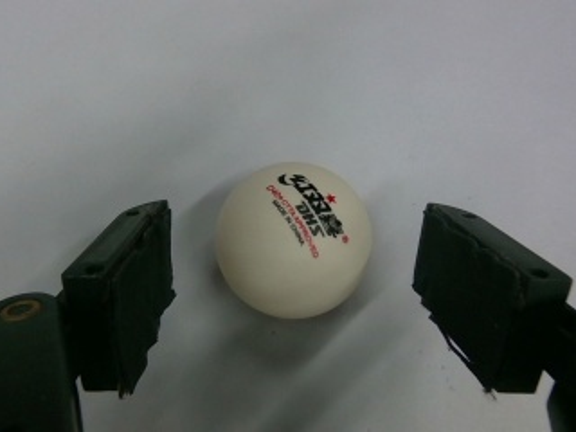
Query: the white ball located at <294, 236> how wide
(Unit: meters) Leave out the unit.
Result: 0.036
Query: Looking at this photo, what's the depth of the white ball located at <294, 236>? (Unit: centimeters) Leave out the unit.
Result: 8.3
